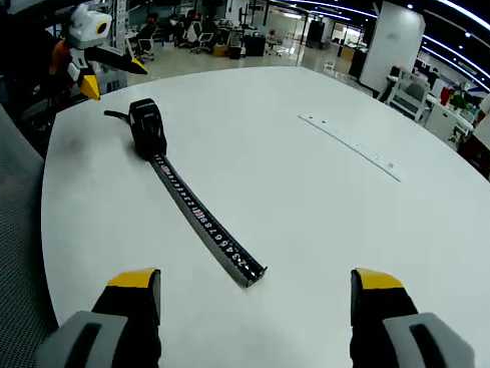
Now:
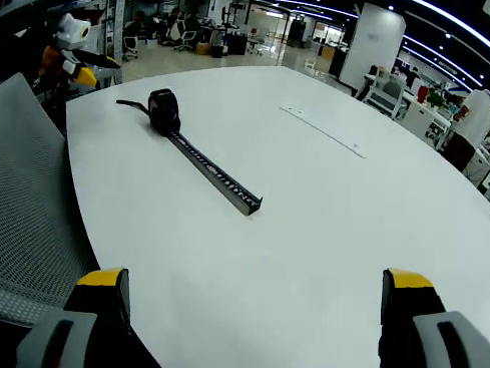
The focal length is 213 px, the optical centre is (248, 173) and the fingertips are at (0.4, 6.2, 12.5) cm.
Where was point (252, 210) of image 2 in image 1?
[252, 282]
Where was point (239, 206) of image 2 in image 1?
[233, 273]
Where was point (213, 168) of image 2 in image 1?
[202, 213]
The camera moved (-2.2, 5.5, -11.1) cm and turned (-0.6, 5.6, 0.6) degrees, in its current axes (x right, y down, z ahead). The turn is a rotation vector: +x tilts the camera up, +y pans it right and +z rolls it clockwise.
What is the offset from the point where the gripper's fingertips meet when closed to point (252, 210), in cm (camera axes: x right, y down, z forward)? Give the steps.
Same point in image 1: (252, 282)
Lens distortion: too large to triangulate
Depth by eye ≈ 31.0 cm
Right of the camera = (x - centre x) × depth / focal length = (252 - 248) × 31.0 / 213 = 0.6 cm
Down from the camera = (y - centre y) × depth / focal length = (210 - 173) × 31.0 / 213 = 5.4 cm
Offset = (right, down, depth) - fingertips = (0.6, 5.4, 31.0) - (0.4, 6.2, 12.5) = (0.2, -0.8, 18.5) cm
Would closing now pinch that exact spot? no
